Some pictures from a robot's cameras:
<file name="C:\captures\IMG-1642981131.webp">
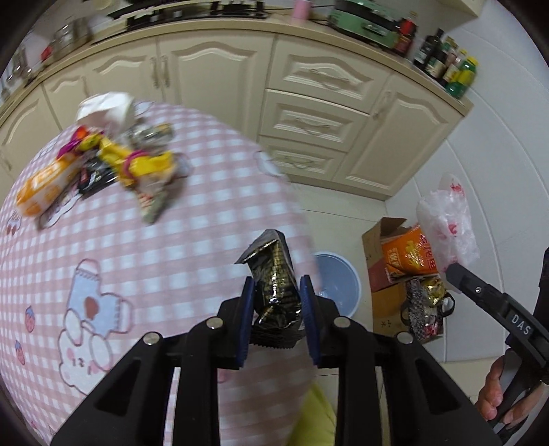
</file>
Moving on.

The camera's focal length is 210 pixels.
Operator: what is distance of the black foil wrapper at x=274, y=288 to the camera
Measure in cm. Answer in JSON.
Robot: {"value_cm": 10.8}
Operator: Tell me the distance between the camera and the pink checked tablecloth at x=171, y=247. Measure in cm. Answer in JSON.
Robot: {"value_cm": 16.3}
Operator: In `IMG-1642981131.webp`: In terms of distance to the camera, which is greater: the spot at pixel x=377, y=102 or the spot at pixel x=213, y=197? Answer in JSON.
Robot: {"value": "spot at pixel x=377, y=102"}
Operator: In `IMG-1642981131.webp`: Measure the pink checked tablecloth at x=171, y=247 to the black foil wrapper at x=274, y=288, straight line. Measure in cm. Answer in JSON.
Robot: {"value_cm": 10.5}
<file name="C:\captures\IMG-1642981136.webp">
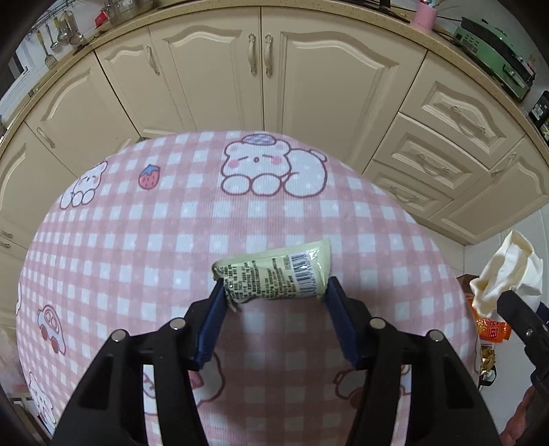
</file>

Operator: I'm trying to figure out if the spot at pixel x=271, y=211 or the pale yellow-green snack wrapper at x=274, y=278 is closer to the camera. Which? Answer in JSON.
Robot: {"value": "pale yellow-green snack wrapper at x=274, y=278"}
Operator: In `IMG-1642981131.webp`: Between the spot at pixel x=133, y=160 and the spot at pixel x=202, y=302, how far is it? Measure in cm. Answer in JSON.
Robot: {"value_cm": 12.9}
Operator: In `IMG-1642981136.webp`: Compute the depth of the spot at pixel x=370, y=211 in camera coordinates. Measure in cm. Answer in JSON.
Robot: {"value_cm": 14.0}
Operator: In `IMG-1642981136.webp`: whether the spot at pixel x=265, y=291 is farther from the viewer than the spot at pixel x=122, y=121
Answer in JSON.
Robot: {"value": false}
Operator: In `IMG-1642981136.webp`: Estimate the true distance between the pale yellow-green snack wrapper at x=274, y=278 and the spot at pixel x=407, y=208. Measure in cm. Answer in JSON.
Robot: {"value_cm": 93.3}
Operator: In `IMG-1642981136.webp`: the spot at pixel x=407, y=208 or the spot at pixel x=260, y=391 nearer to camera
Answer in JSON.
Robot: {"value": "spot at pixel x=260, y=391"}
